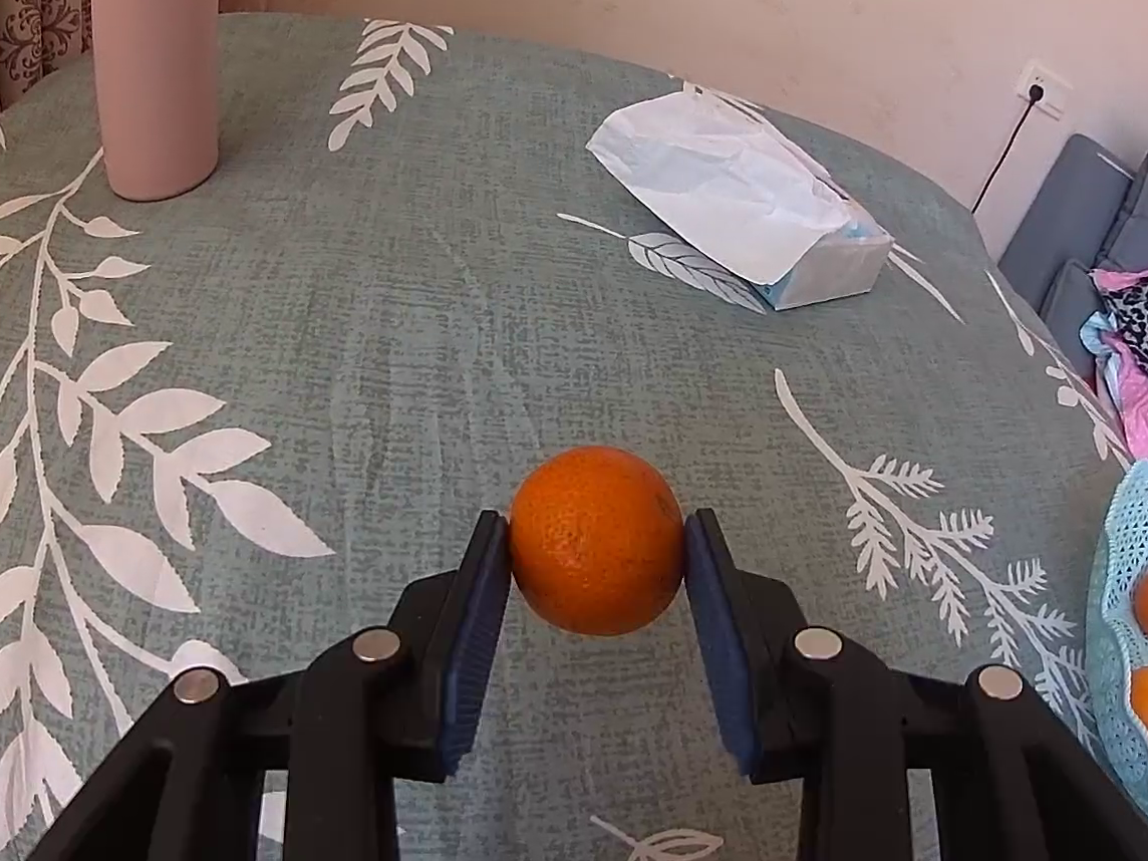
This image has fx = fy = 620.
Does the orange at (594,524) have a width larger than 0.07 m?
No.
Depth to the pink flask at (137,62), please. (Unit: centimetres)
Roughly 18.8 cm.
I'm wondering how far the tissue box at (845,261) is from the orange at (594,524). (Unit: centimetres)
Around 24.4 cm, point to point.
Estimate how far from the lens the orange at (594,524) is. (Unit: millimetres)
Roughly 108 mm.
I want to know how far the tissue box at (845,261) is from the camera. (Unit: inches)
11.7 in, roughly.
